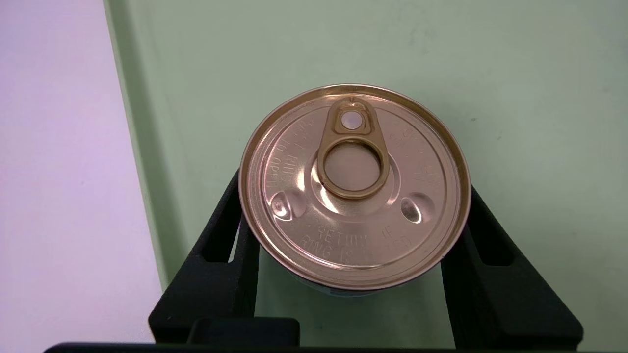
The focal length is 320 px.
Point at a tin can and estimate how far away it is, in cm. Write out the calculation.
Location: (354, 180)
Opposite edges: (256, 236), (453, 137)
Span in pixels = √((453 − 256)² + (236 − 137)²) = 220 px
True span ≈ 6.4 cm
Depth = focal length × true span ÷ span in pixels = 320 × 6.4 ÷ 220 = 9.3 cm
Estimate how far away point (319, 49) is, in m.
0.163
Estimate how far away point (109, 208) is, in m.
0.143
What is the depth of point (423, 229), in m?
0.083
